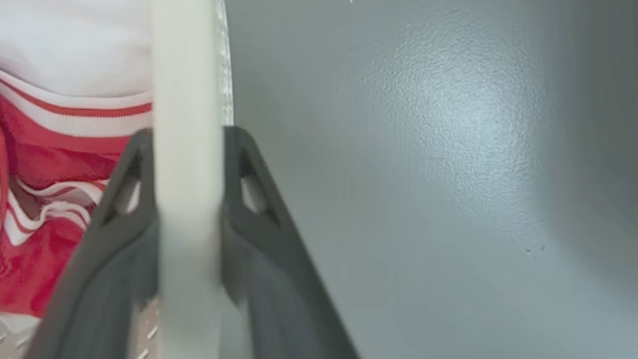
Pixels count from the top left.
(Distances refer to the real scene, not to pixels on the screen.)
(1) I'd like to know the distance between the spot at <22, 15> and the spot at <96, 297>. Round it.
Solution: About 6 inches apart.
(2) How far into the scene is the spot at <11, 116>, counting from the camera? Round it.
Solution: The spot at <11, 116> sits about 7 inches away.
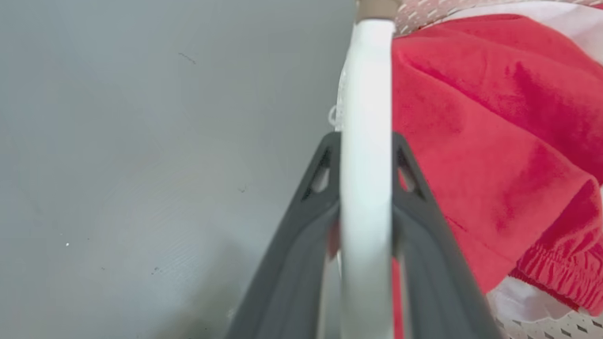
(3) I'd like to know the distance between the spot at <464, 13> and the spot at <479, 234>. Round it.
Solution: About 4 inches apart.
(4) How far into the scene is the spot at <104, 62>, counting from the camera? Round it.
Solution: The spot at <104, 62> sits about 10 inches away.
